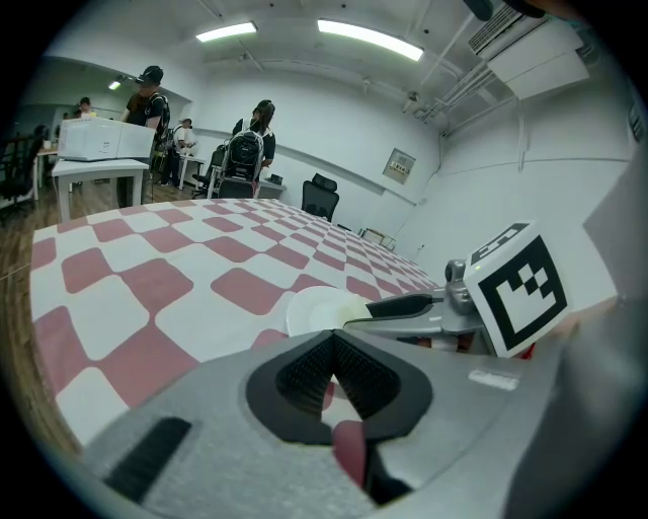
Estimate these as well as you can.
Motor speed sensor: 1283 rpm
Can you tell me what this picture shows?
A wide-angle view from a gripper shows a pink and white checkered tablecloth with a white plate on it, another gripper with a black and white marker cube, and people standing in the room behind.
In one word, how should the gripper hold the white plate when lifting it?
Gently
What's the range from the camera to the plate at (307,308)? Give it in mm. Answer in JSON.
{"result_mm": 191}
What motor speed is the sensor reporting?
1283 rpm
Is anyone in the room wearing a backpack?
Yes, someone is.
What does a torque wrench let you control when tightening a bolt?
How much torque is applied
